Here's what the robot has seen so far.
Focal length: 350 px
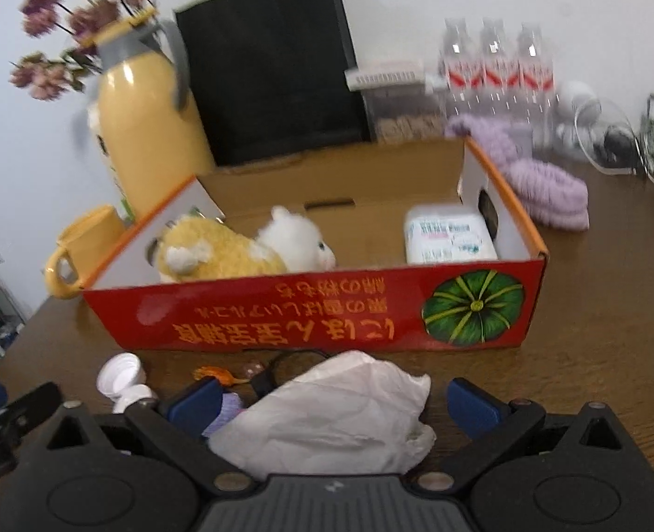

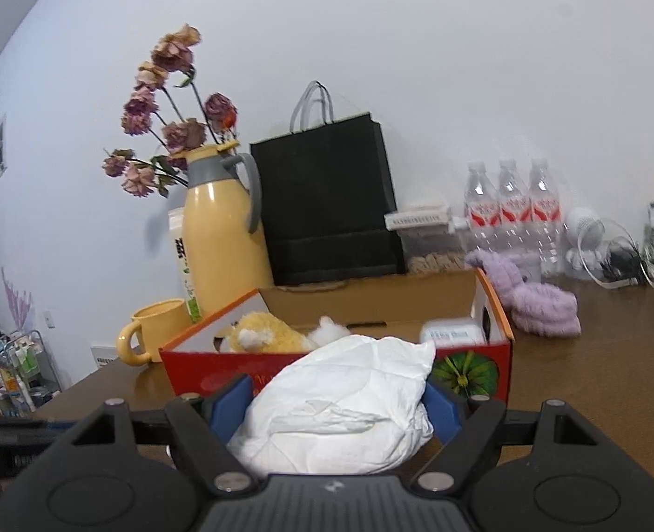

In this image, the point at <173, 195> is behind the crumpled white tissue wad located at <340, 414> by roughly 72 cm.
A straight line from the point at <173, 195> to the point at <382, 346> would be 83 cm long.
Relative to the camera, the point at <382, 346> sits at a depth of 14 cm.
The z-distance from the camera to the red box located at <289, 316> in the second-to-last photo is 20 cm.
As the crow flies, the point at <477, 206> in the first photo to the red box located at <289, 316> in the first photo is 20 cm.
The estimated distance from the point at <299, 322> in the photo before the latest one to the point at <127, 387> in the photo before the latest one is 14 cm.
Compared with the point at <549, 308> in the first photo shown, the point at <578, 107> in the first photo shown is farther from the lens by 18 cm.
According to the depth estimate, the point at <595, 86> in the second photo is 47 cm from the camera.
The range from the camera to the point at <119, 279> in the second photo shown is 98 cm.
